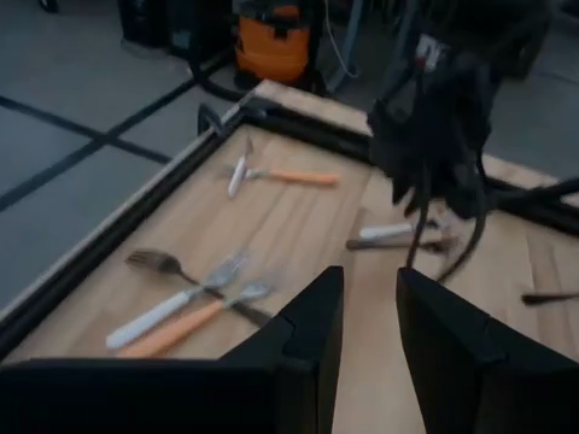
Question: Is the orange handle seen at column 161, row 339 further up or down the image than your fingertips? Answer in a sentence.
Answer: In the image, the orange handle seen at column 161, row 339 appears further down.

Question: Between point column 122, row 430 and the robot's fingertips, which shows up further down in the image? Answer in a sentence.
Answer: Point column 122, row 430 is further down in the image.

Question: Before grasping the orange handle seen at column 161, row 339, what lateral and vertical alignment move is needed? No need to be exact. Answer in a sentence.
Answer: To aim the arm at the orange handle seen at column 161, row 339, jog it 19cm to the left and 19cm down.

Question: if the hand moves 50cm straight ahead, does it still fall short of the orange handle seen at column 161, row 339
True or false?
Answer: false

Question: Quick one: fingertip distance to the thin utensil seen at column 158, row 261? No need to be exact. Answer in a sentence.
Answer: From the fingertips, the distance to the thin utensil seen at column 158, row 261 comes to 40cm.

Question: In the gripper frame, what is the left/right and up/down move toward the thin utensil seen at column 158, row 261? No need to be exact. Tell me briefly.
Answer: You'd move 22cm to the left and 14cm down.

